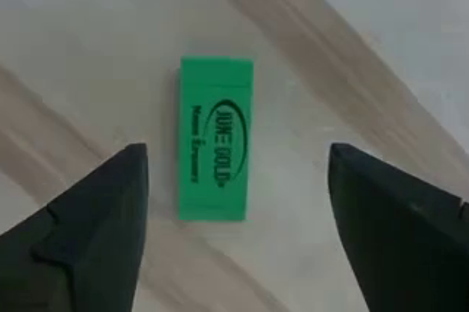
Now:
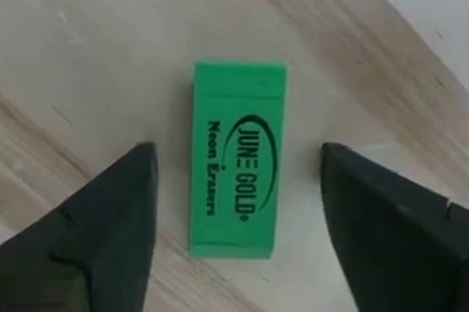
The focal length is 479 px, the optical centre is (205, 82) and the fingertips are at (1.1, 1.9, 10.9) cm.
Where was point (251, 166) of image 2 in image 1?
[227, 141]
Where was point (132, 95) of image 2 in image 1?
[131, 86]
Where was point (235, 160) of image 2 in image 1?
[213, 136]
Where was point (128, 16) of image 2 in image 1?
[128, 22]
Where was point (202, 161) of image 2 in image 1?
[188, 138]
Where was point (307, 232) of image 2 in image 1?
[275, 198]
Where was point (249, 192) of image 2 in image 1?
[225, 163]
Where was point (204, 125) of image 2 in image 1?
[188, 108]
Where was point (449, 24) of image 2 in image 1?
[385, 29]
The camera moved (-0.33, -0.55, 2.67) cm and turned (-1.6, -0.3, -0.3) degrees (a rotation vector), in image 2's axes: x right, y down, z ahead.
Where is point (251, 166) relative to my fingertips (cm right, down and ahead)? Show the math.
In image 1: (227, 141)
Lens distortion: small
With the camera's turn undone = (227, 141) rotated by (1.6, 0.3, 0.3) degrees = (229, 128)
Shift in y = 128 - 166 = -38 px
Pixels from centre = 128 - 82 = 46 px
Depth = (focal length * move down - pixels from centre * move ahead) / shift = (479 * (-0.55) - 46 * 2.67) / (-38) = (-263.45 - 122.82) / (-38) = -386.27 / (-38) = 10.2 cm
Right of the camera = (x - centre x) * depth / focal length = (251 - 205) * 10.2 / 479 = 1.0 cm
Down from the camera = (y - centre y) * depth / focal length = (166 - 82) * 10.2 / 479 = 1.8 cm
Offset = (right, down, depth) - fingertips = (1.0, 1.8, 10.2) - (1.1, 1.9, 10.9) = (-0.1, -0.1, -0.7) cm
If I closed now, would that point be between the fingertips? yes
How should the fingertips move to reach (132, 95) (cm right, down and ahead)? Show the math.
In image 1: (131, 86)
Lens distortion: small
With the camera's turn undone = (131, 86) rotated by (1.6, 0.3, 0.3) degrees = (134, 72)
Shift in y = 72 - 95 = -23 px
Pixels from centre = 72 - 82 = -10 px
Depth = (focal length * move down - pixels from centre * move ahead) / shift = (479 * (-0.55) - (-10) * 2.67) / (-23) = (-263.45 - (-26.7)) / (-23) = -236.75 / (-23) = 10.3 cm
Right of the camera = (x - centre x) * depth / focal length = (132 - 205) * 10.3 / 479 = -1.6 cm
Down from the camera = (y - centre y) * depth / focal length = (95 - 82) * 10.3 / 479 = 0.3 cm
Offset = (right, down, depth) - fingertips = (-1.6, 0.3, 10.3) - (1.1, 1.9, 10.9) = (-2.7, -1.6, -0.6) cm
If I closed now, would that point be between the fingertips? maybe
